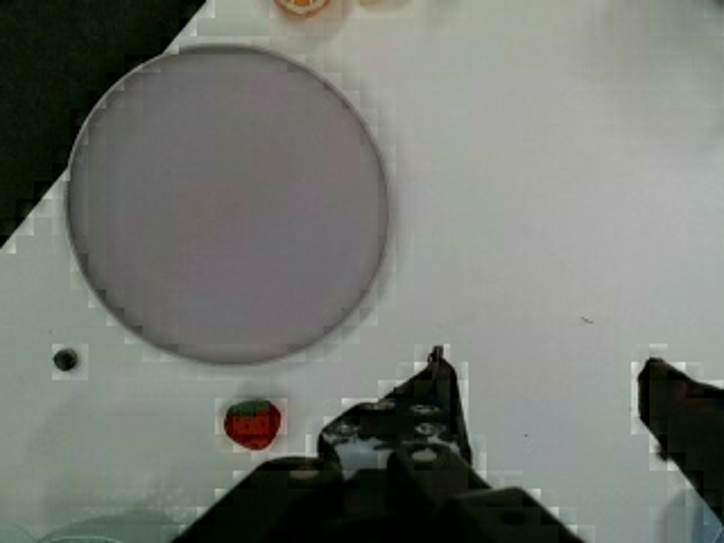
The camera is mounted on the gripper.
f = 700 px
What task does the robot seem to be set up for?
Possibly moving small items onto a plate
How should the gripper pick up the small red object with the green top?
Gently, by its sides
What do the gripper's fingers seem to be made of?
Probably black plastic or metal
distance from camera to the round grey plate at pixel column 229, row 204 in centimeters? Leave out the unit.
49.9
